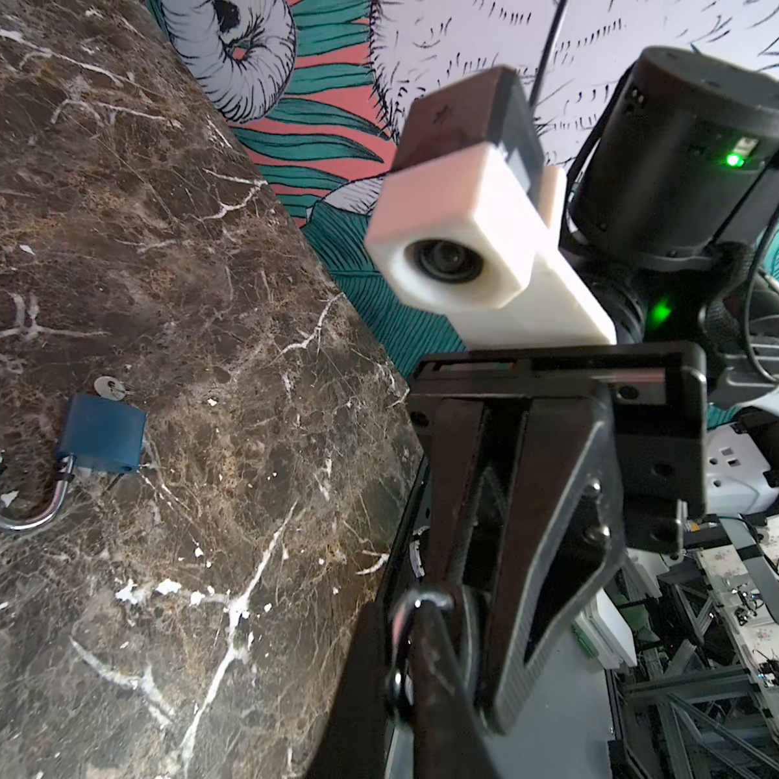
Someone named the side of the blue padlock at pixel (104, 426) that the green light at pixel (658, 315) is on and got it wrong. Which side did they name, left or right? Left
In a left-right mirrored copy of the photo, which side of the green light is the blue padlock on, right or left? Right
